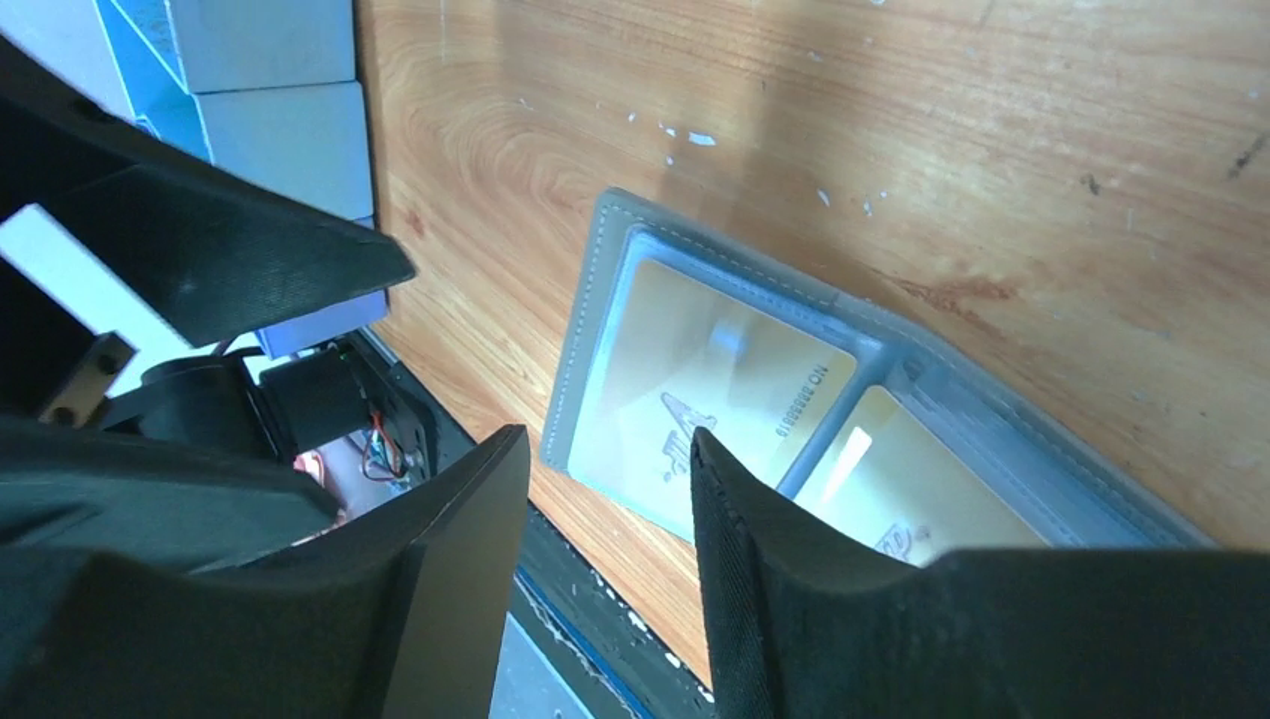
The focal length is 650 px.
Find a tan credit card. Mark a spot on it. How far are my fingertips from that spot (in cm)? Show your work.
Where the fingertips would meet: pixel (603, 441), depth ≈ 14.9 cm
Tan credit card: pixel (712, 367), depth ≈ 15.7 cm
Forward = object depth - fingertip depth = 15.7 - 14.9 = 0.8 cm
Right of the fingertips ≈ 2.6 cm
Down from the fingertips ≈ -1.7 cm
Straight-line distance = sqrt(forward^2 + right^2 + down^2) = sqrt(0.8^2 + 2.6^2 + (-1.7)^2) = 3.2 cm
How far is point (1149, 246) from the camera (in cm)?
10.4
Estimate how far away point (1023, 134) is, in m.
0.111
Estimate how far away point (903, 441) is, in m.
0.132
